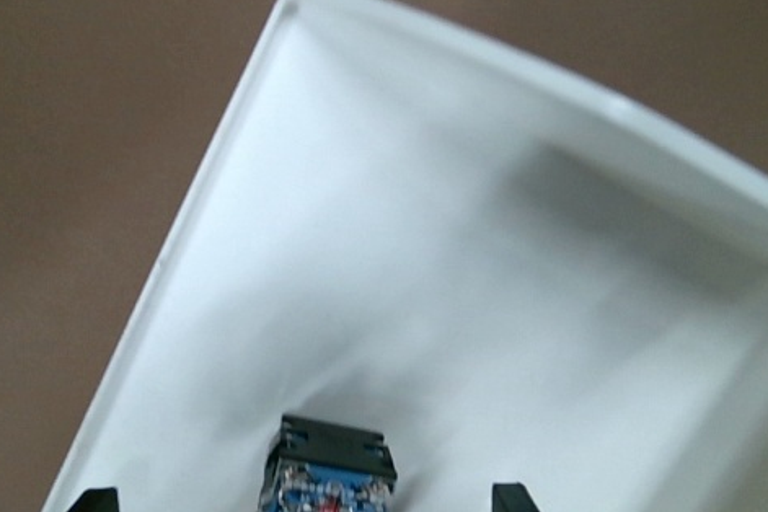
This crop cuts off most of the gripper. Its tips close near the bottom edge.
Query: fingertips—the button at 326,511 distance in cm? Round it.
Result: 1
